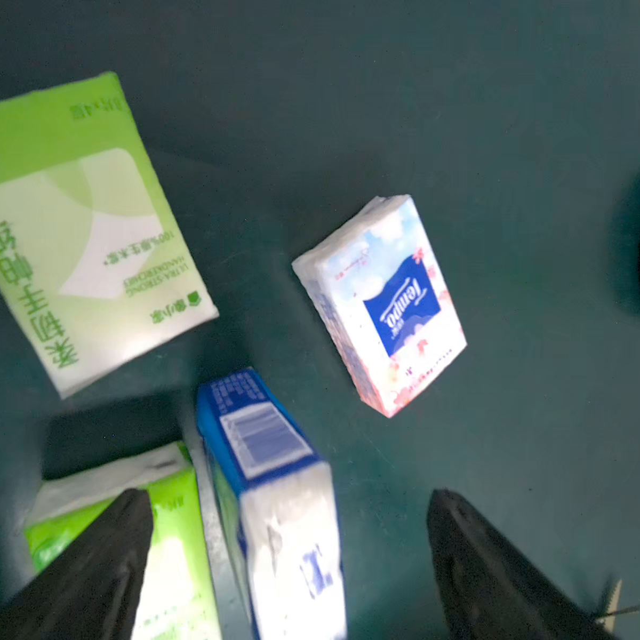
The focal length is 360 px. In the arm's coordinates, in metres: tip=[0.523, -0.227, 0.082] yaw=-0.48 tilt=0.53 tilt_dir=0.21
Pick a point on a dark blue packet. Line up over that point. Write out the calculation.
Dark blue packet: pixel (255, 437)
Going straight down, the gripper lands at: (292, 514)
Error right in the picture ≈ -0.007 m
Error up in the picture ≈ 0.017 m
Picture right, in the arm's axes = (cos(yaw), sin(yaw)) = (cos(-0.48), sin(-0.48)) = (0.887, -0.462)
Picture up, in the arm's axes = (-sin(yaw), cos(yaw)) = (0.462, 0.887)
Move = error right · picture right + error up · picture up = -0.007 · (0.887, -0.462) + 0.017 · (0.462, 0.887) = (0.002, 0.018) m
New position = tip + move = (0.523, -0.227) + (0.002, 0.018) = (0.525, -0.209) m
Distance to move = √(0.002² + 0.018²) = 0.018 m
Lined up before the move (within 0.02 m)? 0.018 < 0.02, so yes
